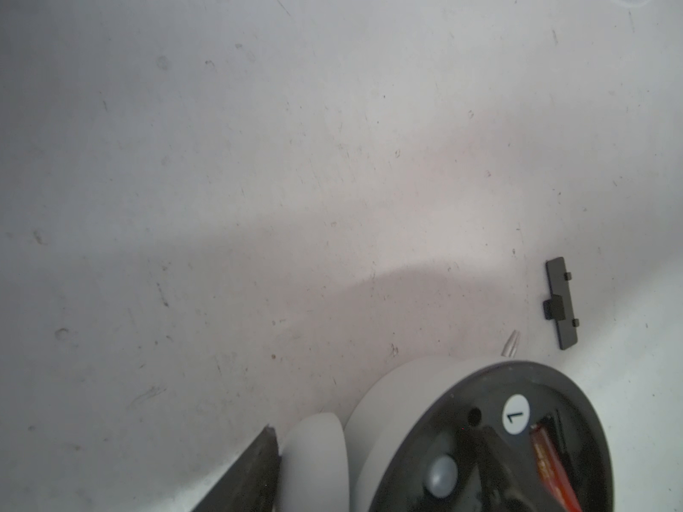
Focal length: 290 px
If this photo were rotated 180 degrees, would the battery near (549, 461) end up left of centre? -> yes
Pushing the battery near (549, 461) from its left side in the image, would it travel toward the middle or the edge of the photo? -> the edge
